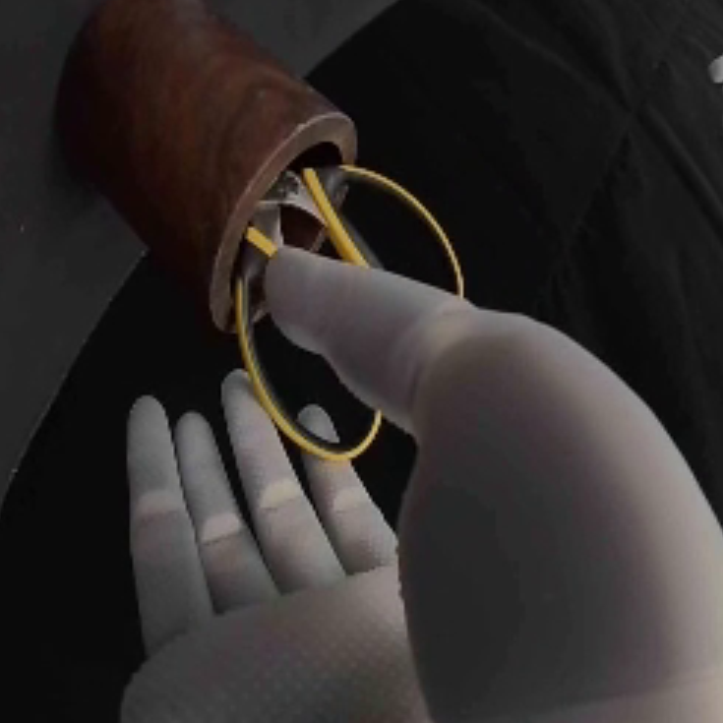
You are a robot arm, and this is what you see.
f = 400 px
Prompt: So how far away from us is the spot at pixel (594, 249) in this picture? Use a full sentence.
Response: In this image, the depth of the spot at pixel (594, 249) is roughly 69.6 cm.

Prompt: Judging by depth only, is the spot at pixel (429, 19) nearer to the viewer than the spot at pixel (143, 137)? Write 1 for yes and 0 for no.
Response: 0

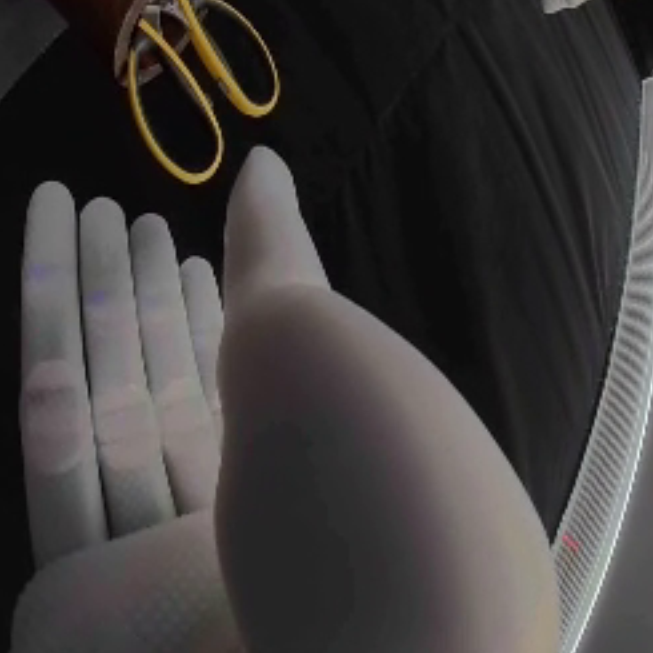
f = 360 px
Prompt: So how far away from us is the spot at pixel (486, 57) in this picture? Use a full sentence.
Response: In this image, the depth of the spot at pixel (486, 57) is roughly 98.0 cm.

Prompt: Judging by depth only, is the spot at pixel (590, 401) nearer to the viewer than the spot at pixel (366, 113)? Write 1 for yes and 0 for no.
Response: 0

